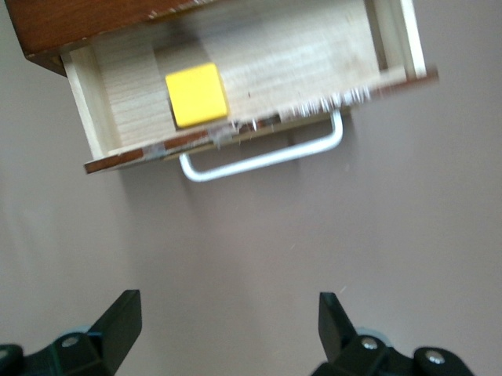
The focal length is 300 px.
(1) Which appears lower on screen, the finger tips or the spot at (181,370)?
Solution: The spot at (181,370) is lower in the photo.
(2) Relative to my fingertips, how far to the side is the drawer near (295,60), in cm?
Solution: My estimate is 5.7 cm to the right.
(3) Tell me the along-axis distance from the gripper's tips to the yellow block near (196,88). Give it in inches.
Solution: Something like 5.3 in.
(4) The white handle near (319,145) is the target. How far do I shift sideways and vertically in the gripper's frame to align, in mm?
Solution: It's 75 mm to the right and 86 mm up in the gripper's frame.
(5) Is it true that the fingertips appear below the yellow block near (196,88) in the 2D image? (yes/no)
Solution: Yes.
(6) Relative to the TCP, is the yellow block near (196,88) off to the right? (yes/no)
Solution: no
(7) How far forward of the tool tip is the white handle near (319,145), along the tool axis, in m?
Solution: Roughly 0.132 m ahead of the tips.
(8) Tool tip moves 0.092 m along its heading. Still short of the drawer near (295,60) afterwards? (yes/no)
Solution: yes
